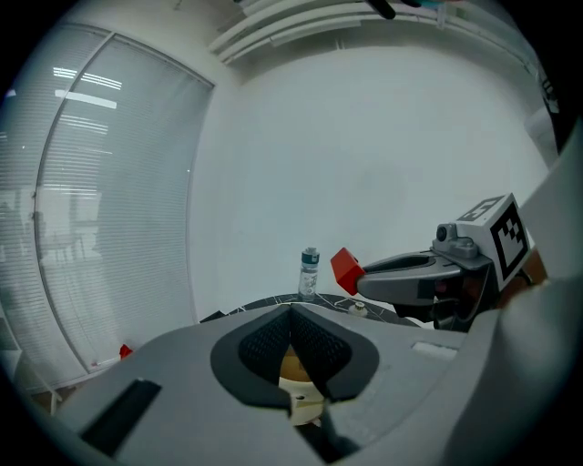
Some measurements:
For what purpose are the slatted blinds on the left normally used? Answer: They are normally used to control light and provide privacy.
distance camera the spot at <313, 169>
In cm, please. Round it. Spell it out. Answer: Seventy-seven centimetres.
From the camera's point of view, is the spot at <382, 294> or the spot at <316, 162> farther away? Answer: The spot at <316, 162>.
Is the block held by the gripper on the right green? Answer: No, it is red.
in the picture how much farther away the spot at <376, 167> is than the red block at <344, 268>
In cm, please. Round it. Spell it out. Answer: Forty-nine centimetres.
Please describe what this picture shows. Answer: A fisheye view of a white-walled room shows dark gripper jaws in the foreground, a second gripper holding a red block on the right, and a clear bottle standing on a dark surface.
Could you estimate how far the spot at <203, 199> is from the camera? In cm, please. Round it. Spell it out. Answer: One hundred two centimetres.
